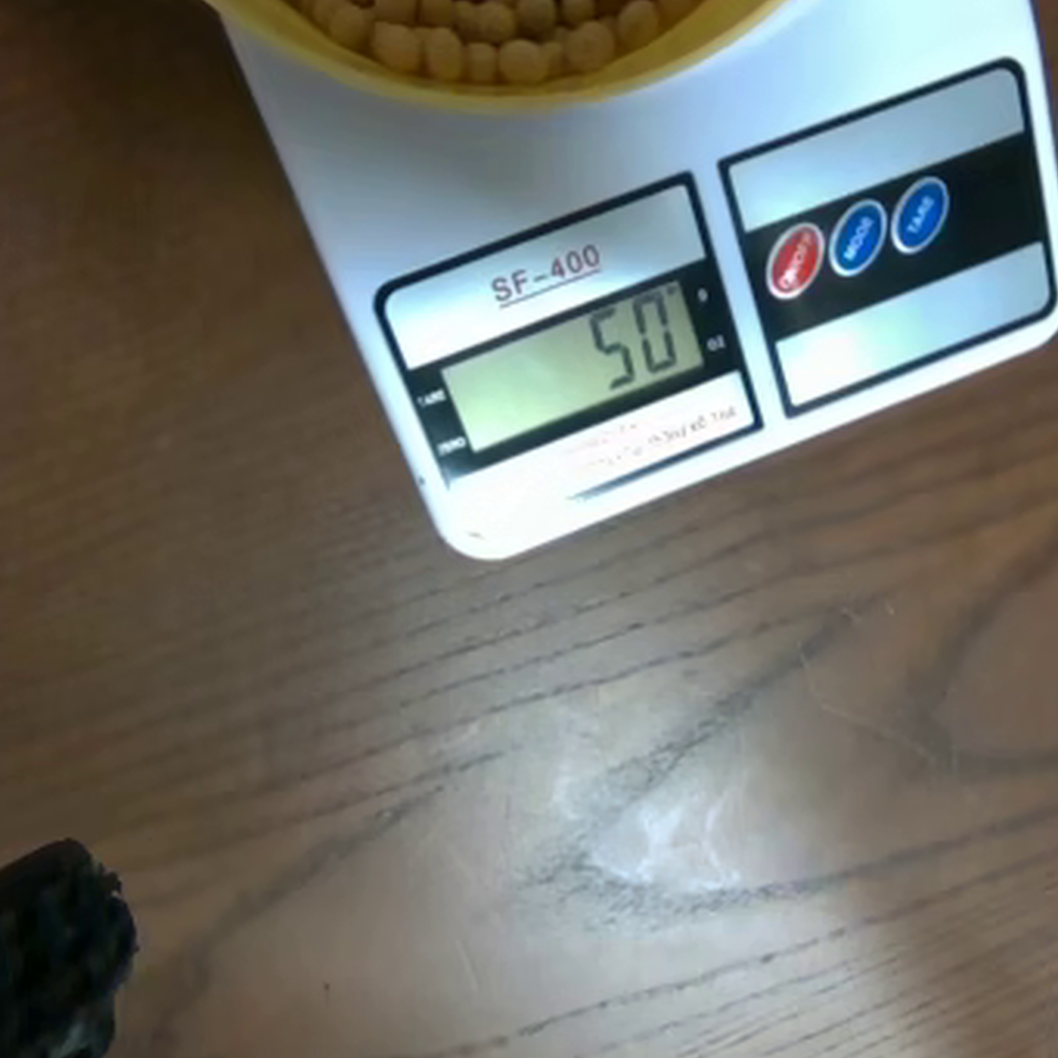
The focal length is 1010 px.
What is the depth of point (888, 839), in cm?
26.5
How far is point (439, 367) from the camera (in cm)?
20.1
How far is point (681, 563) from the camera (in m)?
0.239
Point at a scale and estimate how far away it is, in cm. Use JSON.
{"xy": [677, 271], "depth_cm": 20.4}
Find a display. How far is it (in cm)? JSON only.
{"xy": [603, 355], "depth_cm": 20.7}
